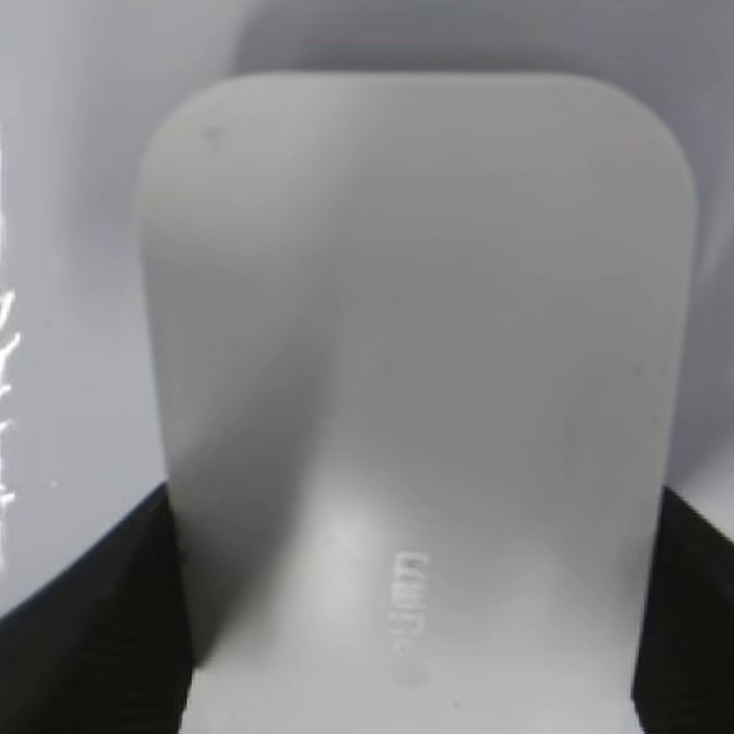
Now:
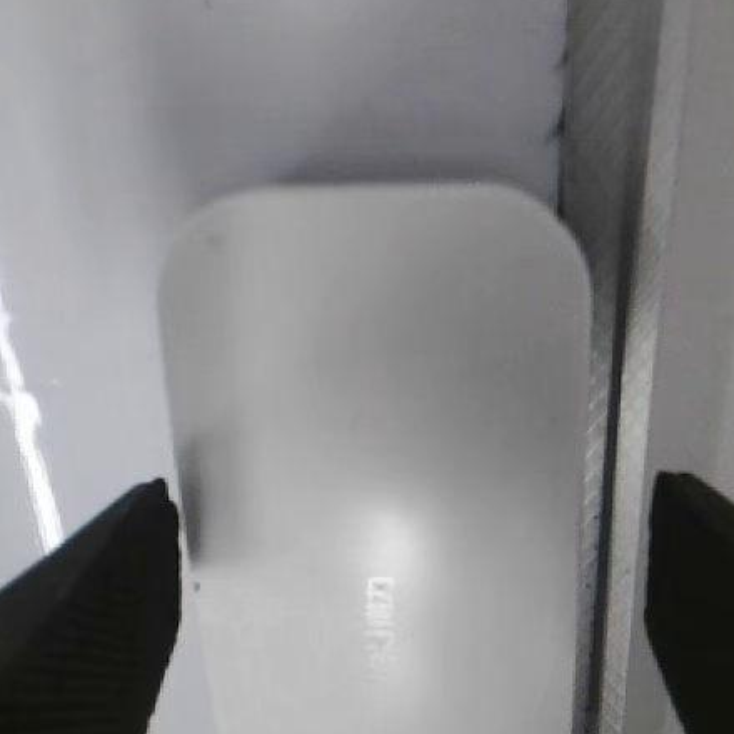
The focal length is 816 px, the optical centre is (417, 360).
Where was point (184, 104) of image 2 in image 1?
out of view
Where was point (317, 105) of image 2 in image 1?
out of view
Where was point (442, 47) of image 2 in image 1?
out of view
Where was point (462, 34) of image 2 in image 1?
out of view
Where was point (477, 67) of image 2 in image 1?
out of view
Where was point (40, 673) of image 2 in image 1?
on the gripper
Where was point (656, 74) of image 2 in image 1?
out of view
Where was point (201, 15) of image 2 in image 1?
out of view
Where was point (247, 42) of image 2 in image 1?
out of view
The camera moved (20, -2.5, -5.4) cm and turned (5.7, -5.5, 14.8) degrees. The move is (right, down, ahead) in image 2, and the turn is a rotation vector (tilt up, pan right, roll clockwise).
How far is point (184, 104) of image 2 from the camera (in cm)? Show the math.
Match in image 1: out of view, so can't triangulate
Estimated depth ~ 14.2 cm
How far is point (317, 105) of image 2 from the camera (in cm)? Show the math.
Match in image 1: out of view, so can't triangulate
Estimated depth ~ 14.0 cm
